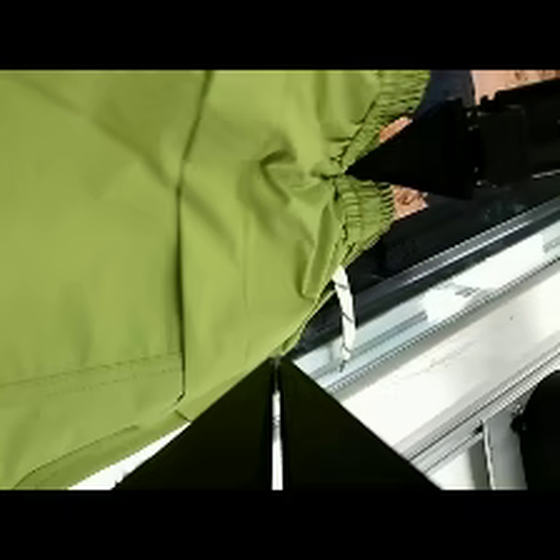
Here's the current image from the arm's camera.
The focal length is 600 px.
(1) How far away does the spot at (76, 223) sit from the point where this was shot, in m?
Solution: Measured from the camera, the spot at (76, 223) is 0.303m away.
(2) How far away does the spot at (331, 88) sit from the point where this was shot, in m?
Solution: Measured from the camera, the spot at (331, 88) is 0.379m away.
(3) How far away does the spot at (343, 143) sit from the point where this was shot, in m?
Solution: Measured from the camera, the spot at (343, 143) is 0.391m away.
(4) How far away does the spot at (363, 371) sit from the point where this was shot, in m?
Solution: Measured from the camera, the spot at (363, 371) is 0.445m away.
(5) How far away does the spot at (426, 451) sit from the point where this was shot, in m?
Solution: Measured from the camera, the spot at (426, 451) is 0.488m away.
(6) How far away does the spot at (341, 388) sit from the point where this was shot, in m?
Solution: Measured from the camera, the spot at (341, 388) is 0.436m away.
